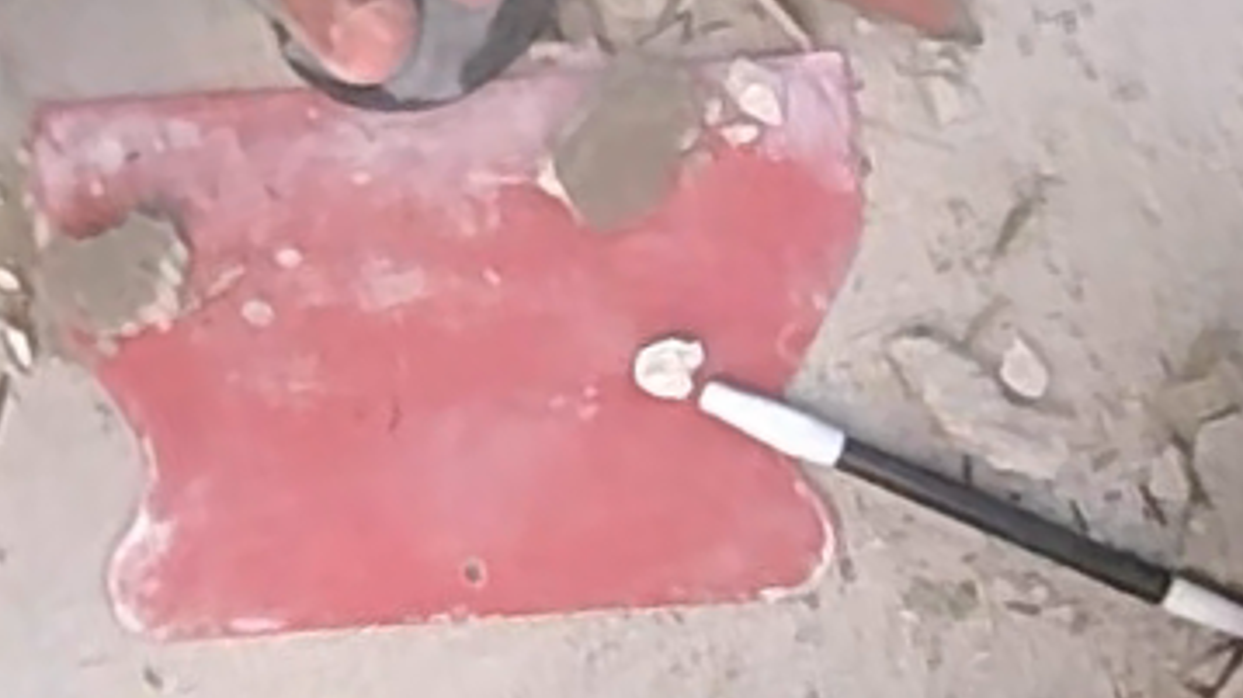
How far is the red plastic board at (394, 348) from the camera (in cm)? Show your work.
Edge pixels: (33, 218), (865, 218)
Actual size ≈ 21.5 cm
Size in the image = 865 - 33 = 832 px
Focal length ≈ 1940 px
Distance = focal length × actual size / size in the image = 1940 × 21.5 / 832 = 50.1 cm
